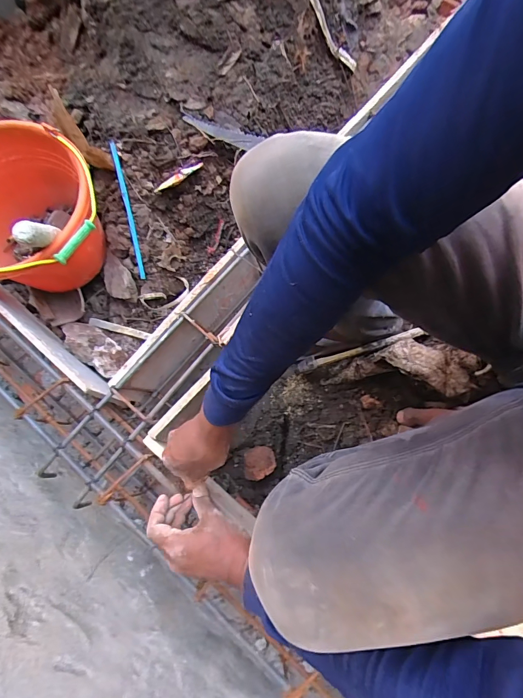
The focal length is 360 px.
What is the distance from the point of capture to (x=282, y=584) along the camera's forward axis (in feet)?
0.84

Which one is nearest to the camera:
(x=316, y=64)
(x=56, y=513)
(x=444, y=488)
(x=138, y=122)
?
(x=444, y=488)

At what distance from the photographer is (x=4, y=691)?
0.28 meters

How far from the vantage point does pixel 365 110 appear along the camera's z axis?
0.68 metres

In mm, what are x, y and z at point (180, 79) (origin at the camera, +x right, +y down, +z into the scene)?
(-158, -523, 709)

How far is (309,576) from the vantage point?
0.25 metres

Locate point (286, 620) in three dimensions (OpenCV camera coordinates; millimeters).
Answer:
(18, 192, 258)

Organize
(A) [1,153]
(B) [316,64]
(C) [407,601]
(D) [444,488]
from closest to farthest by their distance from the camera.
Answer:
(C) [407,601]
(D) [444,488]
(A) [1,153]
(B) [316,64]

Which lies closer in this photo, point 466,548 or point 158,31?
point 466,548

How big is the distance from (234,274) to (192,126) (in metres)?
0.31

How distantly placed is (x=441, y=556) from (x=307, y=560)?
96 mm

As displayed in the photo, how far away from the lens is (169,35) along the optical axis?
0.72 metres

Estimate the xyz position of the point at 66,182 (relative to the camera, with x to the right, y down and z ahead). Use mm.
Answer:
(-367, -312, 685)

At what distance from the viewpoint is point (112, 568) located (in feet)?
1.71

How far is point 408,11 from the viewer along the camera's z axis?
0.97 meters

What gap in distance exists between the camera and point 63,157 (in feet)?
2.10

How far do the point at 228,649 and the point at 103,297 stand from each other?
68.8 centimetres

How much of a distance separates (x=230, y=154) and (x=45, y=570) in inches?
28.81

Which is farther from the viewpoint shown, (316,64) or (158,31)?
(316,64)

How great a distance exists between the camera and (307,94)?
0.82 metres

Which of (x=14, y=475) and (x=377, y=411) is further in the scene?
(x=377, y=411)

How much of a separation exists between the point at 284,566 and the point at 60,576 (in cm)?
33.1

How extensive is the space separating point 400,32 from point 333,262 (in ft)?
3.63
